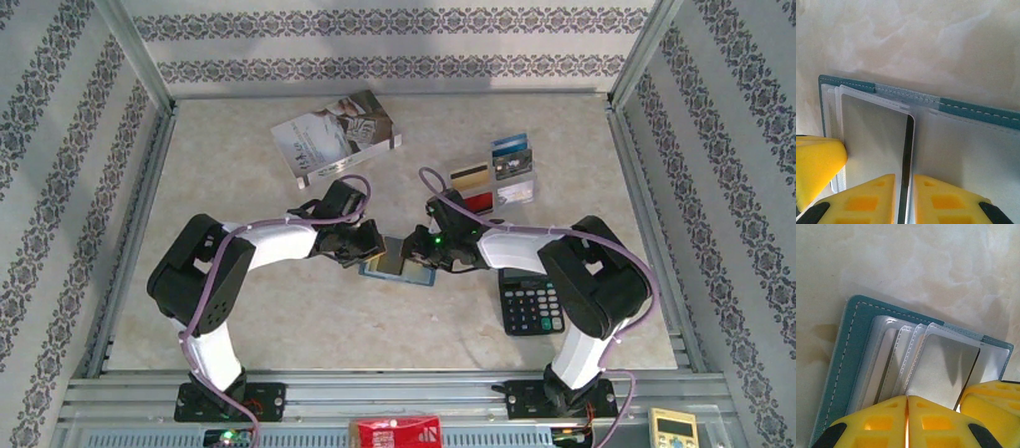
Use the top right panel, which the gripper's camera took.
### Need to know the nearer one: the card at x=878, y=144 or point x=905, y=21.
point x=905, y=21

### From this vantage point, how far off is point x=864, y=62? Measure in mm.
111 mm

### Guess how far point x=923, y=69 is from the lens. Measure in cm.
8.7 cm

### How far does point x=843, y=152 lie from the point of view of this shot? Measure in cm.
12.8 cm

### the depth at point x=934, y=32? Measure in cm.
7.9 cm

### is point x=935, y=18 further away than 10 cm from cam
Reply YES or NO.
NO

